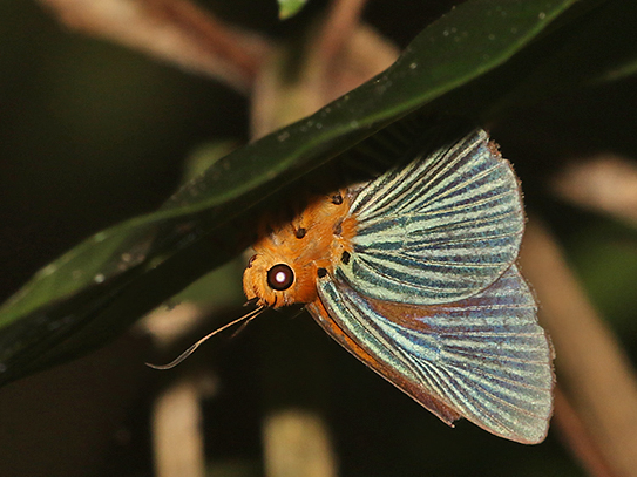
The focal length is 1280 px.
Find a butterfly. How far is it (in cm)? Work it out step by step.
Pixel: (421, 278)
Opposite edges: (339, 189), (548, 421)
Span in pixels = √((548 − 339)² + (421 − 189)²) = 312 px
True span ≈ 2.9 cm
Depth = focal length × true span / span in pixels = 1280 × 2.9 / 312 = 11.9 cm
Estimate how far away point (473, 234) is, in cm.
11.9
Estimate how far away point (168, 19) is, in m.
0.143
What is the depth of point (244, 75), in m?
0.145
